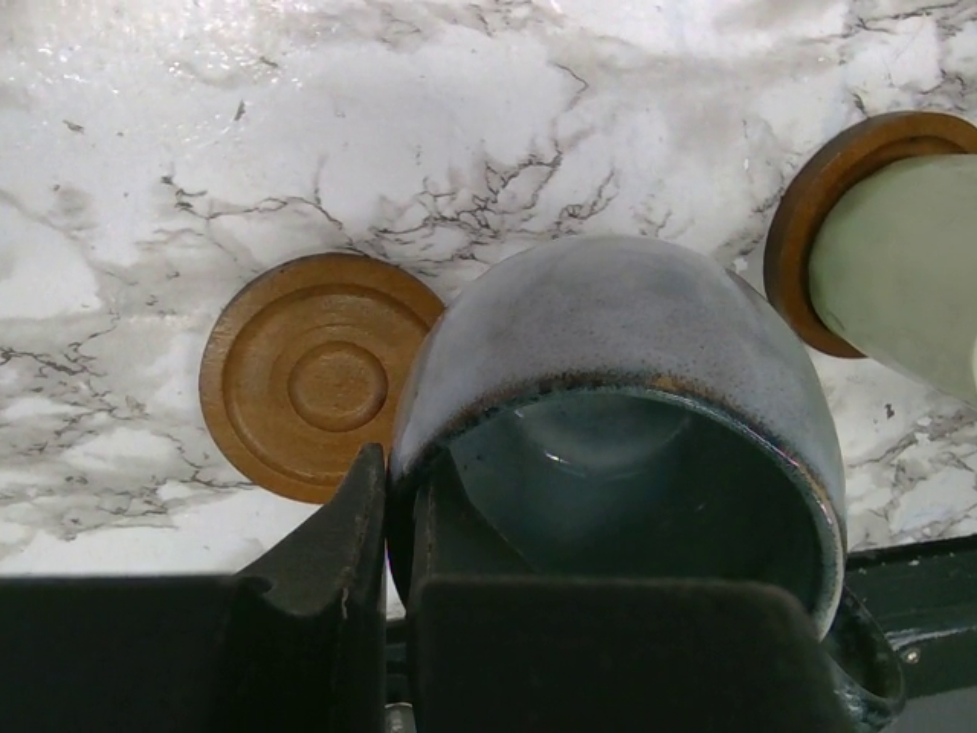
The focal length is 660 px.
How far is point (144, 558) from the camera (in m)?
0.297
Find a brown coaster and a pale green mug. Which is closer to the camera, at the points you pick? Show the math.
Brown coaster: at (321, 329), depth ≈ 25.9 cm
Pale green mug: at (947, 252), depth ≈ 21.9 cm
Comparison: 21.9 < 25.9
Answer: pale green mug
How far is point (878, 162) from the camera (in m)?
0.272
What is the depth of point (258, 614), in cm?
3.9
